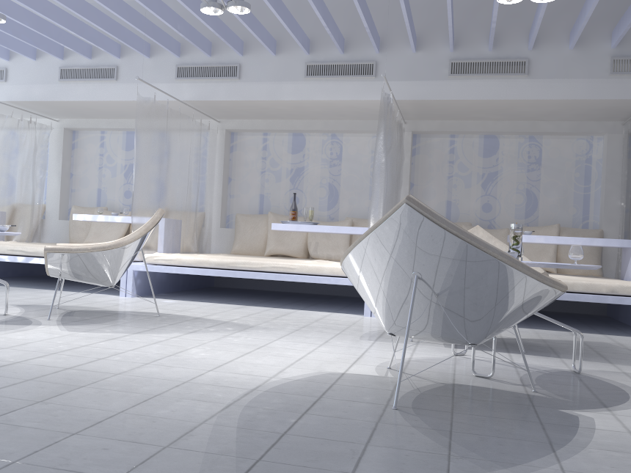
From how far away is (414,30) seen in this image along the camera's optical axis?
236 inches

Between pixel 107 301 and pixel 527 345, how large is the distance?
3298mm

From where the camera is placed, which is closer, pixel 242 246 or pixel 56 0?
pixel 56 0

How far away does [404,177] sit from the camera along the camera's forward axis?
7.27 metres

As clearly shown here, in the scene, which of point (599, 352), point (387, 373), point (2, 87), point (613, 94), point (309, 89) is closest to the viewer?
point (387, 373)

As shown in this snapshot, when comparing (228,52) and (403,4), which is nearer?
(403,4)

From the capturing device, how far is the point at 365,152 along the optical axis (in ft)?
24.9

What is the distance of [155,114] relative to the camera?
618 cm

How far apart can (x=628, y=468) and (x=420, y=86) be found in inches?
194

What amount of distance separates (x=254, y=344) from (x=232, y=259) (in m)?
2.13

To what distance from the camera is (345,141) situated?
7634mm

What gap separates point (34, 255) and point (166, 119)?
5.92 feet

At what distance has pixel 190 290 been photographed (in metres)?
6.99

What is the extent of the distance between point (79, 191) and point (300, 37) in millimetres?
3907

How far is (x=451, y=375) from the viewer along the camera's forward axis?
297 centimetres

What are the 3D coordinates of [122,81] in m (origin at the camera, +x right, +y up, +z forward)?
(-2.08, 1.67, 6.96)

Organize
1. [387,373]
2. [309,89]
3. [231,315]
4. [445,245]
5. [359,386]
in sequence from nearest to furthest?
[445,245] < [359,386] < [387,373] < [231,315] < [309,89]

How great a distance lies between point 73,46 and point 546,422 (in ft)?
20.2

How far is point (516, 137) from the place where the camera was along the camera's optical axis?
23.7 ft

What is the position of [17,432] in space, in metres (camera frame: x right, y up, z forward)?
(-0.82, -0.54, 1.76)

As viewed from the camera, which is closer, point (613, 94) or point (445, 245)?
point (445, 245)

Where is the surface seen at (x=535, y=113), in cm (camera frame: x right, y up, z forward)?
(221, 124, 661)

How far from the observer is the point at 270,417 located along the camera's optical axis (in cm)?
208
